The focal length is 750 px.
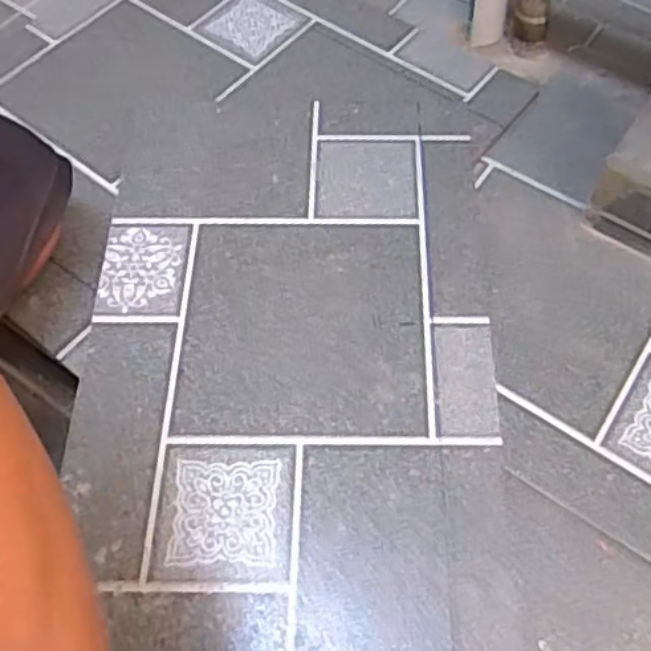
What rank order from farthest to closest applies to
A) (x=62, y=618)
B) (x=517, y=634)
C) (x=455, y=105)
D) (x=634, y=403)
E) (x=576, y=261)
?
(x=455, y=105) → (x=576, y=261) → (x=634, y=403) → (x=517, y=634) → (x=62, y=618)

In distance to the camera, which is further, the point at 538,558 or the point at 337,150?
the point at 337,150

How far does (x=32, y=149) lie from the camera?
0.545 meters

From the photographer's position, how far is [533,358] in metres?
0.606

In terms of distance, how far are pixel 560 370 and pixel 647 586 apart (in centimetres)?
16.5

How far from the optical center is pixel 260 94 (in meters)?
0.732

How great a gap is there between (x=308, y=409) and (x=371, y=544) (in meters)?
0.108

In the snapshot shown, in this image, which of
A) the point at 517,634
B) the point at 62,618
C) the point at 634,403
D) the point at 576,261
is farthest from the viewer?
the point at 576,261

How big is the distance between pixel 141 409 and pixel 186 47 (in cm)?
41.1

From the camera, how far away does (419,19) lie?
31.46 inches

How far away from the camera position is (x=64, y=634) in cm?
26.4

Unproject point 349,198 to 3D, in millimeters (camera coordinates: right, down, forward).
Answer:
(22, -115, 665)

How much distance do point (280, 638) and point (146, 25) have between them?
24.67 inches

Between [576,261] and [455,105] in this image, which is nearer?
[576,261]

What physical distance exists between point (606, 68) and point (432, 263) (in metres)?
0.328

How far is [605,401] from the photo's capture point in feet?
1.922

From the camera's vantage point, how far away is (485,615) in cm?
50.4

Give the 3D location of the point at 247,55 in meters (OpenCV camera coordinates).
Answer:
(-0.082, -0.284, 0.765)

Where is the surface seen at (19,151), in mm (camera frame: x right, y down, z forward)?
(-220, -125, 537)

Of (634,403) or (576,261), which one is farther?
(576,261)

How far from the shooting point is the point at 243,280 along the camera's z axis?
0.629 meters

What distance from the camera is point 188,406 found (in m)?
0.579

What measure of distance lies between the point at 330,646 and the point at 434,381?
7.77 inches
